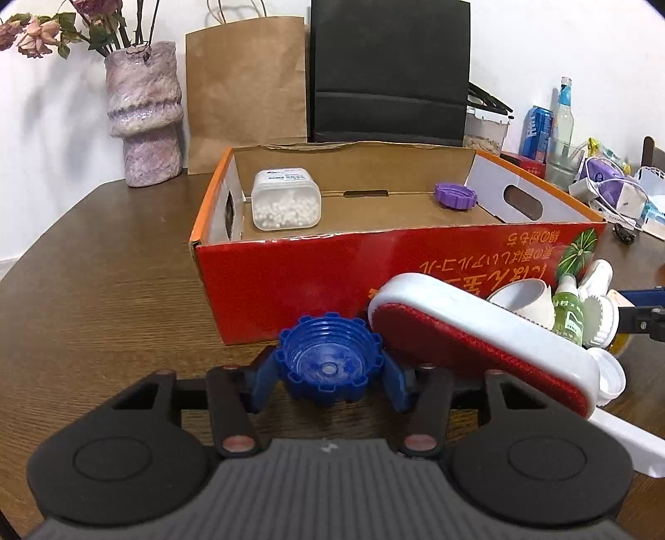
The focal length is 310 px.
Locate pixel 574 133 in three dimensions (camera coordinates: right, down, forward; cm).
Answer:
(62.7, -37.1, 54.8)

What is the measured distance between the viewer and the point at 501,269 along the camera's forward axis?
189 millimetres

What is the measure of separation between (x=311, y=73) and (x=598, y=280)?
45.9 centimetres

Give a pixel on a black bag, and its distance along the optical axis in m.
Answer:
[389,71], 0.388 m

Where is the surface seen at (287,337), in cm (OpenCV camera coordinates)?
(-2.1, 2.8, 14.5)

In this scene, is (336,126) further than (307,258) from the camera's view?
Yes

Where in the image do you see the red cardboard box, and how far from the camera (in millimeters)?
(333, 266), 156 millimeters

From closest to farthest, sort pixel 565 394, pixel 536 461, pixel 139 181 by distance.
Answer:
pixel 536 461
pixel 565 394
pixel 139 181

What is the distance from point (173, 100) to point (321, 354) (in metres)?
0.468

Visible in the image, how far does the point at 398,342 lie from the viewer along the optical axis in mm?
151

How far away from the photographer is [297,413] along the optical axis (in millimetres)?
144

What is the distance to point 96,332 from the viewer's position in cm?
17.7

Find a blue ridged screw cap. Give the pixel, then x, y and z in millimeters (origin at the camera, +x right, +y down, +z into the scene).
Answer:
[331,366], at (0, 41, 140)

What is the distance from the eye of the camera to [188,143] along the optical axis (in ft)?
1.630

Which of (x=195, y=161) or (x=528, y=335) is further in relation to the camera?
(x=195, y=161)

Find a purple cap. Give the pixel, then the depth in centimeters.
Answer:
(455, 196), 34.0 centimeters

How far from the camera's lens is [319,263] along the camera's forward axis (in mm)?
153

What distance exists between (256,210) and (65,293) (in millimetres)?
204

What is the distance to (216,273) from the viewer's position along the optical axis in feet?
0.472

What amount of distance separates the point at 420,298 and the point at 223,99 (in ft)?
1.521

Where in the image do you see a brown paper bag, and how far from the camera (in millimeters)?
(247,92), 414 millimeters

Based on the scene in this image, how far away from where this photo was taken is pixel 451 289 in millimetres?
136
